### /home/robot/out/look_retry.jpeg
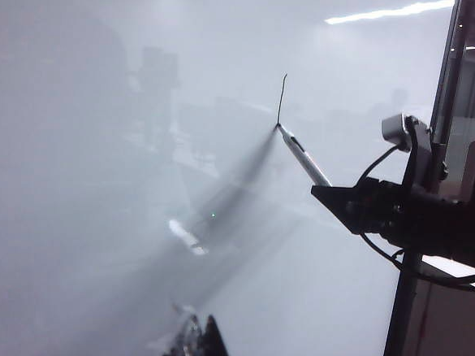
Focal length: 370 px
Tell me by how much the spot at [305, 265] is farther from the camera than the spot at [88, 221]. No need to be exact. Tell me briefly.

Around 21 cm deeper.

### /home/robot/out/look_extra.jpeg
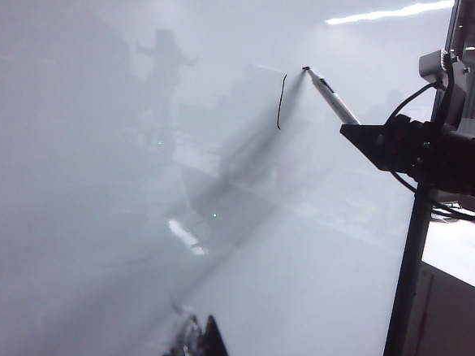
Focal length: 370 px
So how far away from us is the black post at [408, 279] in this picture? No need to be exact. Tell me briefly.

Estimated at 71 cm.

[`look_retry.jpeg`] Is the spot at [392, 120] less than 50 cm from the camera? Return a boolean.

true

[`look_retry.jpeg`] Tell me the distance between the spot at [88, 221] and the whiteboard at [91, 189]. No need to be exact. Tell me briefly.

~3 cm

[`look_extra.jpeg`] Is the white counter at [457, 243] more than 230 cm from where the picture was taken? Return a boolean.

false

